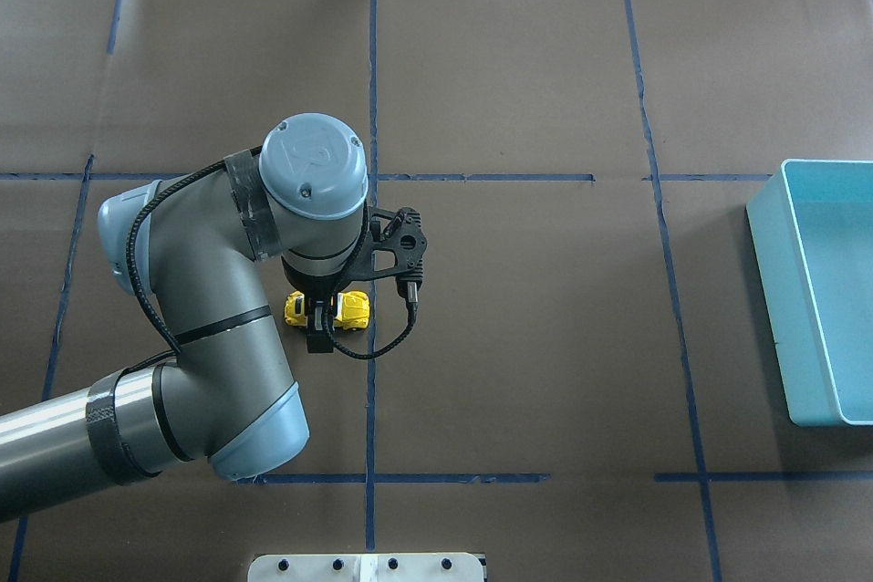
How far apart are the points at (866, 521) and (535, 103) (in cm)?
66.4
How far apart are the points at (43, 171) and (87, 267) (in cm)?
16.4
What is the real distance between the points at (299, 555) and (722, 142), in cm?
79.7
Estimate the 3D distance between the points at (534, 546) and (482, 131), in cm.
55.0
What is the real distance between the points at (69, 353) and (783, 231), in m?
0.900
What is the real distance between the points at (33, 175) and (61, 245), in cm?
12.1
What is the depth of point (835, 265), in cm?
85.0
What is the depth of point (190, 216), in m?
0.444
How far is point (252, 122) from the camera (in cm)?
93.1
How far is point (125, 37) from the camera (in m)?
0.977
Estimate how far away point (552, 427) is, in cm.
78.4
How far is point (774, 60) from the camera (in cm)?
97.6
